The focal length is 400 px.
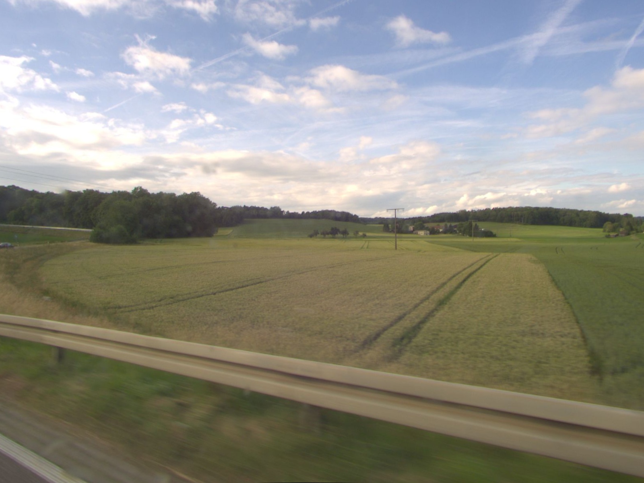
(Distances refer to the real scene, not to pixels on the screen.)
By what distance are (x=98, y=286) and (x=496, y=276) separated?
4747 centimetres

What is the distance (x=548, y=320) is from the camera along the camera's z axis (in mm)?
28282

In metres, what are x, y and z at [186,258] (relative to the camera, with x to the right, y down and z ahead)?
(-27.48, 3.20, 78.60)

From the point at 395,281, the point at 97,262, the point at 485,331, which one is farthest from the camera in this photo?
the point at 97,262

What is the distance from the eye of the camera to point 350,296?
125 ft

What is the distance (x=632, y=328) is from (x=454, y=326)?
10447 mm

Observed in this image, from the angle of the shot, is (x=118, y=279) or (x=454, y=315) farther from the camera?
(x=118, y=279)

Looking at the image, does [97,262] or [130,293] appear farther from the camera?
[97,262]

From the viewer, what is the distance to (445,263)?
72782mm

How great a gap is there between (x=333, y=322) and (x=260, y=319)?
5311 millimetres

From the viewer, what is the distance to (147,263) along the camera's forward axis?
6602 cm

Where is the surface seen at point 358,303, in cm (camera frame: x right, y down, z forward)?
(316, 523, 3479)

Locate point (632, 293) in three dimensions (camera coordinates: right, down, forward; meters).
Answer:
(27.83, 4.53, 36.68)

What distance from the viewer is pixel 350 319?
2849 cm

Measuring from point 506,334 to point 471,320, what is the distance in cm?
386

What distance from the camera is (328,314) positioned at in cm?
3036

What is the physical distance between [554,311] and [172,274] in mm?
42998

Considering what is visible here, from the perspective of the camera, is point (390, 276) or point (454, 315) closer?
point (454, 315)

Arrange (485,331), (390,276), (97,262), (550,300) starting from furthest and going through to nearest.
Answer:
(97,262) > (390,276) > (550,300) > (485,331)

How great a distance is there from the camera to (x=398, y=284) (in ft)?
148

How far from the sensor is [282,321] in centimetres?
2747

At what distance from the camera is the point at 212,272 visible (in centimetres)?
5413

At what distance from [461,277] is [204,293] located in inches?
1258
